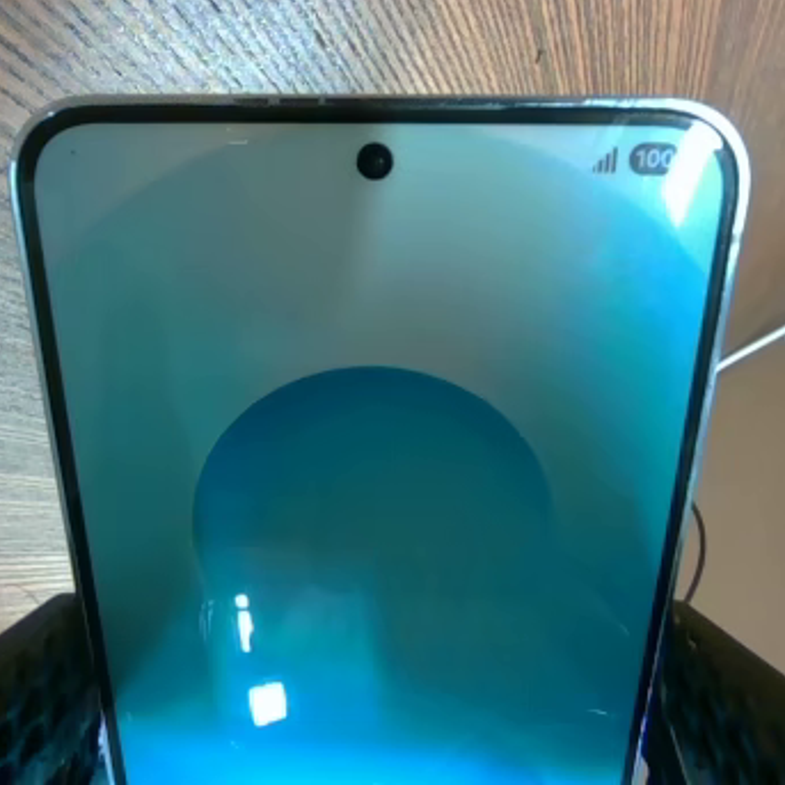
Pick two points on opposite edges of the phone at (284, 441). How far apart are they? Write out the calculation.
Physical span ≈ 6.9 cm
Endpoints: (53, 441), (699, 441)
Span in the image = 699 − 53 = 646 px
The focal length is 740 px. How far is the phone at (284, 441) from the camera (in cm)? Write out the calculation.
Depth = focal length × physical span / span in the image = 740 × 6.9 / 646 = 7.9 cm
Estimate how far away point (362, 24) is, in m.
0.139
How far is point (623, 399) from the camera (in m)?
0.078
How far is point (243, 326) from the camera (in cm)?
7.6
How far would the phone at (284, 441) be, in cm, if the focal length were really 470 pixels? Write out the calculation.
Depth = focal length × physical span / span in the image = 470 × 6.9 / 646 = 5.0 cm
